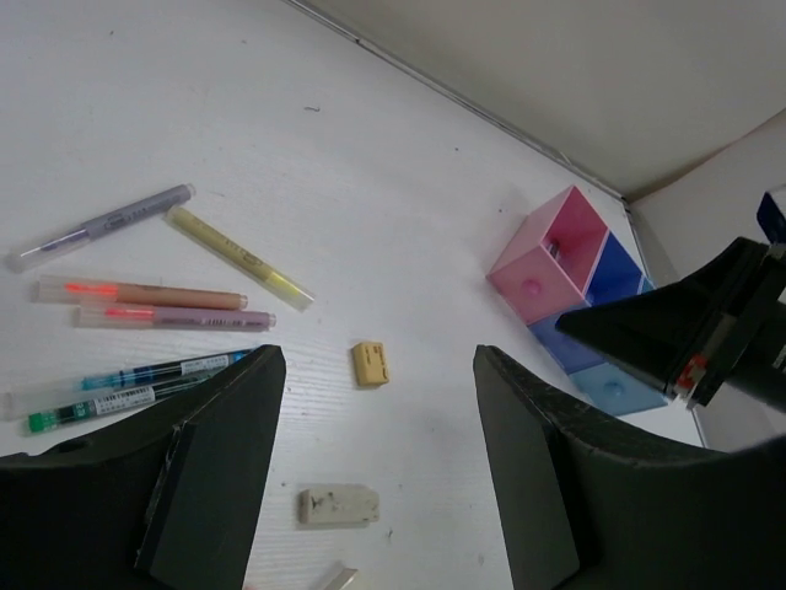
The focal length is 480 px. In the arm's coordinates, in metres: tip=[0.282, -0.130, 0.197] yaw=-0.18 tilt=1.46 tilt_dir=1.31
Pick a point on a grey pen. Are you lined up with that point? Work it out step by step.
Grey pen: pixel (26, 257)
Spot straight below the gripper: (199, 466)
Offset right in the image ~ -0.119 m
Offset up in the image ~ 0.098 m
Image right, in the arm's axes = (cos(yaw), sin(yaw)) = (cos(-0.18), sin(-0.18)) = (0.984, -0.179)
Image up, in the arm's axes = (-sin(yaw), cos(yaw)) = (0.179, 0.984)
Move = offset right * image right + offset up * image up = -0.119 * (0.984, -0.179) + 0.098 * (0.179, 0.984) = (-0.100, 0.118) m
Target = tip + move = (0.282, -0.130) + (-0.100, 0.118) = (0.182, -0.012) m
Length of the move = sqrt((-0.100)**2 + 0.118**2) = 0.155 m
Lined up (within 0.02 m)? 0.155 >= 0.02, so no
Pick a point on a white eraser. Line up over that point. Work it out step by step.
White eraser: pixel (326, 504)
Spot straight below the gripper: (199, 466)
Offset right in the image ~ 0.081 m
Offset up in the image ~ -0.016 m
Image right, in the arm's axes = (cos(yaw), sin(yaw)) = (cos(-0.18), sin(-0.18)) = (0.984, -0.179)
Image up, in the arm's axes = (-sin(yaw), cos(yaw)) = (0.179, 0.984)
Move = offset right * image right + offset up * image up = 0.081 * (0.984, -0.179) + (-0.016) * (0.179, 0.984) = (0.077, -0.030) m
Target = tip + move = (0.282, -0.130) + (0.077, -0.030) = (0.359, -0.160) m
Length of the move = sqrt(0.077**2 + (-0.030)**2) = 0.083 m
Lined up already (within 0.02 m)? 0.083 >= 0.02, so no
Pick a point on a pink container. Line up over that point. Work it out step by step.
Pink container: pixel (542, 273)
Spot straight below the gripper: (199, 466)
Offset right in the image ~ 0.281 m
Offset up in the image ~ 0.214 m
Image right, in the arm's axes = (cos(yaw), sin(yaw)) = (cos(-0.18), sin(-0.18)) = (0.984, -0.179)
Image up, in the arm's axes = (-sin(yaw), cos(yaw)) = (0.179, 0.984)
Move = offset right * image right + offset up * image up = 0.281 * (0.984, -0.179) + 0.214 * (0.179, 0.984) = (0.315, 0.160) m
Target = tip + move = (0.282, -0.130) + (0.315, 0.160) = (0.597, 0.030) m
Length of the move = sqrt(0.315**2 + 0.160**2) = 0.353 m
Lined up already (within 0.02 m)? 0.353 >= 0.02, so no
